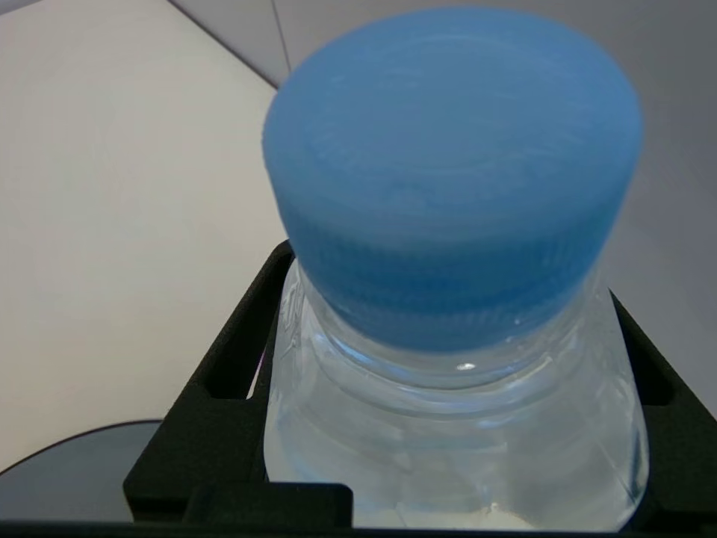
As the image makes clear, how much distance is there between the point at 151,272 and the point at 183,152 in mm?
128

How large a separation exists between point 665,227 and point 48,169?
0.44m

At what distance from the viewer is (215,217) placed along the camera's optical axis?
0.35 meters

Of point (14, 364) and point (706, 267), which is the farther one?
point (14, 364)

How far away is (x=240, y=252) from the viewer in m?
0.32

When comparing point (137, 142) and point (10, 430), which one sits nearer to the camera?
point (10, 430)

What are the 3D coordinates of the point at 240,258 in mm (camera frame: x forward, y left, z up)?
(317, 76, 7)

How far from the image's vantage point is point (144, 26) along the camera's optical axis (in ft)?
1.88

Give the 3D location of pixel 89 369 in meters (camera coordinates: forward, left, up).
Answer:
(0.275, 0.151, -0.057)

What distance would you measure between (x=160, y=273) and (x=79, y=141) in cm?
19.7

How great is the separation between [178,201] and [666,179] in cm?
31.1

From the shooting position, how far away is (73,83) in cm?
50.1

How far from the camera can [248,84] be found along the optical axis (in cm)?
45.3

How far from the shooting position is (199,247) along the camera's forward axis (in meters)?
0.33

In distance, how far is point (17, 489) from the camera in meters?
0.22

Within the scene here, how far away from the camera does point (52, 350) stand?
0.942 ft

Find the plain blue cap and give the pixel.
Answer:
(452, 172)
